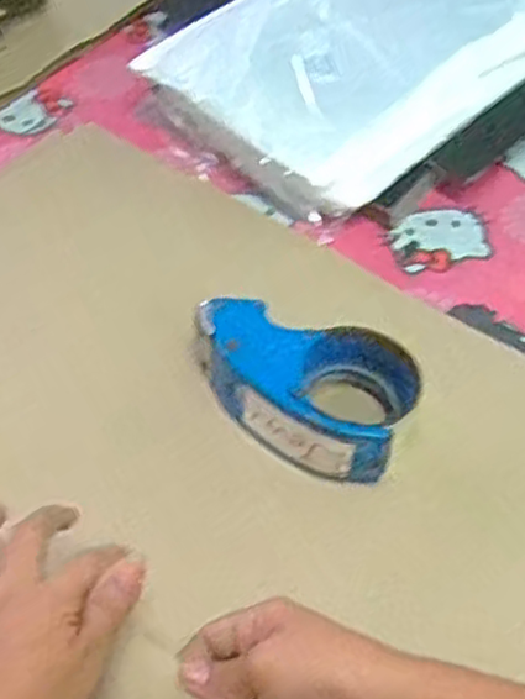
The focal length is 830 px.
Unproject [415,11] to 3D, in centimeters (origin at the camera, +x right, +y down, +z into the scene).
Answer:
(13.7, -30.3, 78.4)

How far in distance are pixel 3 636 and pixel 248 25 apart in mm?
598

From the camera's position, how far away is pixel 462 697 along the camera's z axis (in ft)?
1.198

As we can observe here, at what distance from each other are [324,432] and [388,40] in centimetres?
41.4

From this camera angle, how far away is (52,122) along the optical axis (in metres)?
0.777

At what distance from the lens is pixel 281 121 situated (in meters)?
0.695

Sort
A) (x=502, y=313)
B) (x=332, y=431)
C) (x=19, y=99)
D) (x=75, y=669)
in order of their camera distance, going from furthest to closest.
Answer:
(x=19, y=99) > (x=502, y=313) > (x=332, y=431) > (x=75, y=669)

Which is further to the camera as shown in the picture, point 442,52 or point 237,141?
point 442,52

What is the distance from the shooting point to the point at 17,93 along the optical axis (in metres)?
0.823

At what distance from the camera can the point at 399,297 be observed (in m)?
0.637

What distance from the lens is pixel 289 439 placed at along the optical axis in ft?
1.737

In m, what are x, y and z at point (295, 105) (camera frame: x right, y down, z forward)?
(0.027, -0.201, 0.709)

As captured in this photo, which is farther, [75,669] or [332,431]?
[332,431]

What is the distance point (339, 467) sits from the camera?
20.70 inches

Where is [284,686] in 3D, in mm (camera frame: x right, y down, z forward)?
(11, 157, 379)

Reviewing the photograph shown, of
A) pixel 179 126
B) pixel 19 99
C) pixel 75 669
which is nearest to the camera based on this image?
pixel 75 669

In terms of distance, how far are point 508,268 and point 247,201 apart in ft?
0.725

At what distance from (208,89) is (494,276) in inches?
11.07

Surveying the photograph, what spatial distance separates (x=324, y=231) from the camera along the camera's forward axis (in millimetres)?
678

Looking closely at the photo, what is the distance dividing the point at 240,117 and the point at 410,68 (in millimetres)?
165

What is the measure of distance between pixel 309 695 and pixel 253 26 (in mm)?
599

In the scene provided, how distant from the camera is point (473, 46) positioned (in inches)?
30.90
